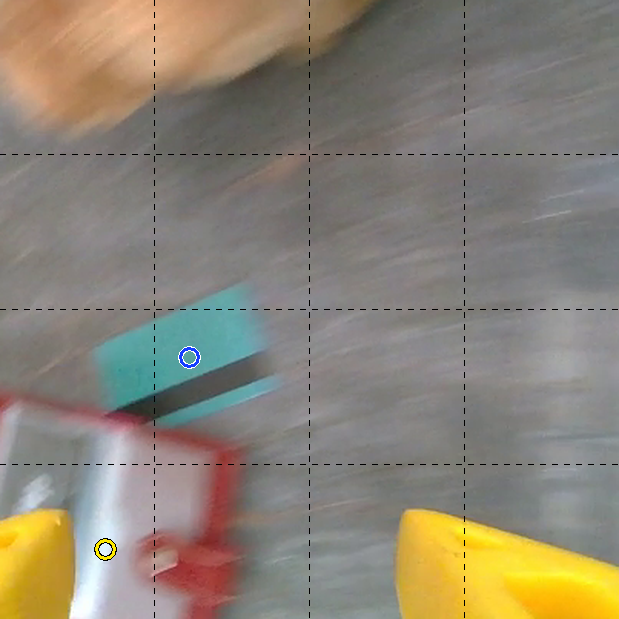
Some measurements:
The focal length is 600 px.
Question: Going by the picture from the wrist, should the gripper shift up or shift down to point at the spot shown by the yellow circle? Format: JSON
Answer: {"value": "down"}

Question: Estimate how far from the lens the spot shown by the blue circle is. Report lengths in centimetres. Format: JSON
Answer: {"value_cm": 29.4}

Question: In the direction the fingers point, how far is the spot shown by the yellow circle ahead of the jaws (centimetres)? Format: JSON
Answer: {"value_cm": 13.5}

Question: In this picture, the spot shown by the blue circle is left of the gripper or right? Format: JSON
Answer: {"value": "left"}

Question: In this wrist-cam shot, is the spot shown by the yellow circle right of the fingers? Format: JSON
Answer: {"value": false}

